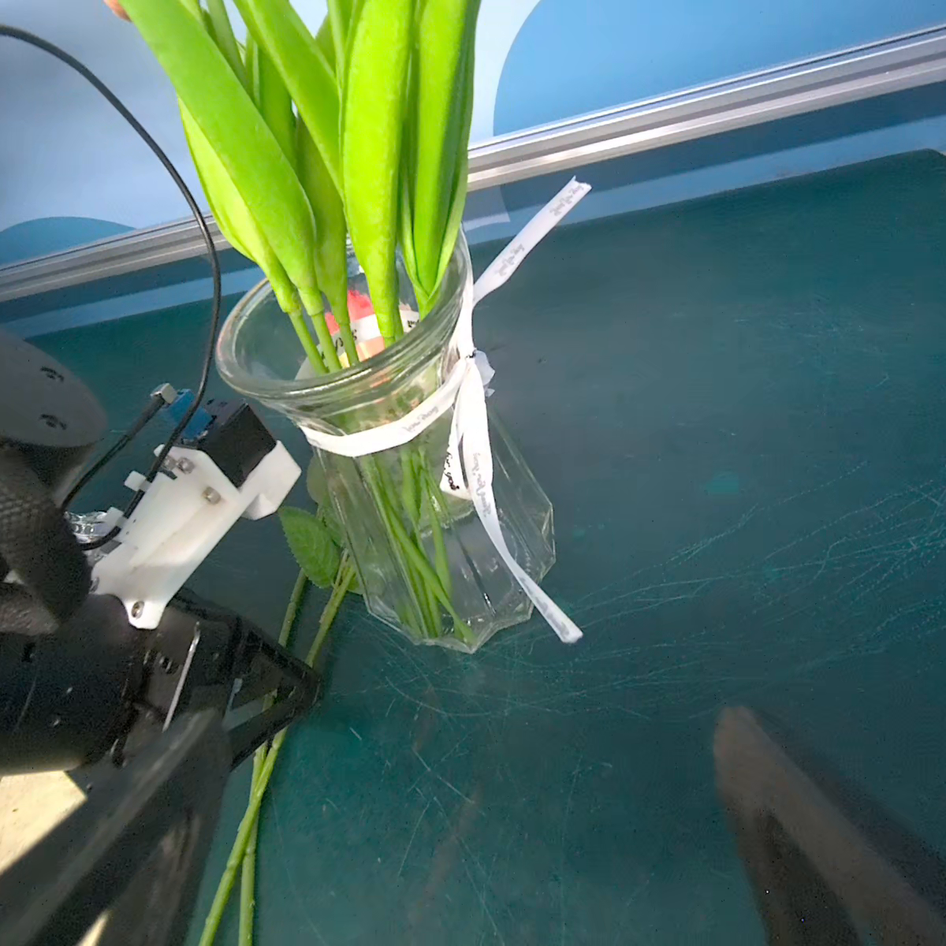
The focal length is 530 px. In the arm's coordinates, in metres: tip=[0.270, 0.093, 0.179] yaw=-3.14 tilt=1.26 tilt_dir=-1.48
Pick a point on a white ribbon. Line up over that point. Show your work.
White ribbon: at (463, 389)
Going straight down, the gripper lands at: (574, 900)
Gap right in the picture ≈ -0.009 m
Gap up in the picture ≈ 0.131 m
Picture right, in the arm's axes = (cos(yaw), sin(yaw)) = (cos(-3.14), sin(-3.14)) = (-1.000, -0.002)
Picture up, in the arm's axes = (-sin(yaw), cos(yaw)) = (0.002, -1.000)
Move = gap right × picture right + gap up × picture up = -0.009 × (-1.000, -0.002) + 0.131 × (0.002, -1.000) = (0.009, -0.131) m
Target = tip + move = (0.270, 0.093) + (0.009, -0.131) = (0.279, -0.038) m
Distance to move = √(0.009² + (-0.131)²) = 0.131 m
Lined up already (within 0.02 m)? 0.131 ≥ 0.02, so no
